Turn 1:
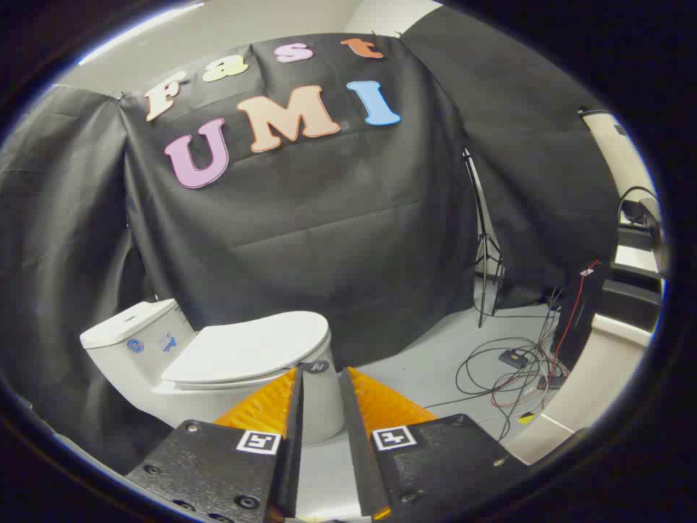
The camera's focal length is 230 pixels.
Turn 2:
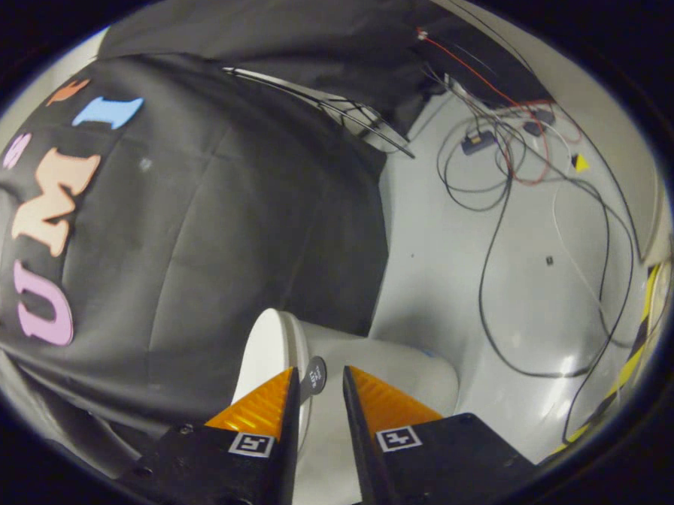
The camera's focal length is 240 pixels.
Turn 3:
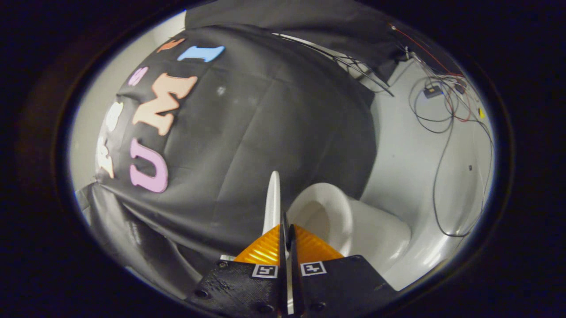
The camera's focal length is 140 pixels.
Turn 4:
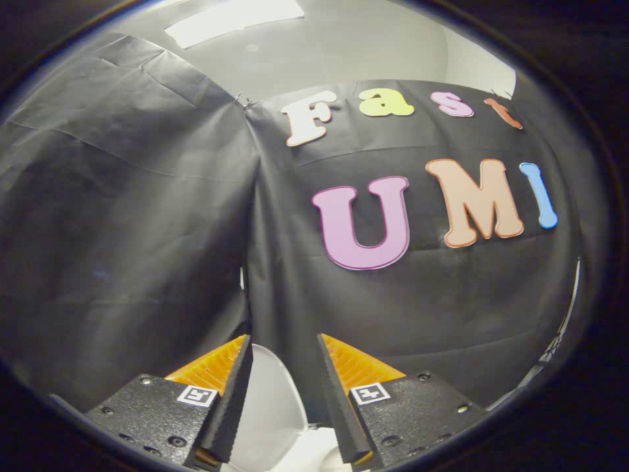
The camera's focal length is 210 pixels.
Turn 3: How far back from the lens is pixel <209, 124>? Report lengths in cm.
48.8 centimetres

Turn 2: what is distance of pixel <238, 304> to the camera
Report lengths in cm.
57.2 centimetres

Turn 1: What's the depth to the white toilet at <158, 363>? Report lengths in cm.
39.3 centimetres

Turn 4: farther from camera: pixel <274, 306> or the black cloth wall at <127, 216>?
Pixel <274, 306>

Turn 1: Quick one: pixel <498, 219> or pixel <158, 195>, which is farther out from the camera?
Pixel <498, 219>

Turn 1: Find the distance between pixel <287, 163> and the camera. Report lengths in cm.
74.1 centimetres

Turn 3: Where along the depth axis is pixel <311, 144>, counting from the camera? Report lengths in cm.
53.8 centimetres

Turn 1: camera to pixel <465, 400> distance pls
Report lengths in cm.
54.4 centimetres

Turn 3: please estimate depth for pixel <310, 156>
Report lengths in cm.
54.7 centimetres

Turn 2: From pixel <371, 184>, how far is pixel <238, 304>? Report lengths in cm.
58.3 centimetres

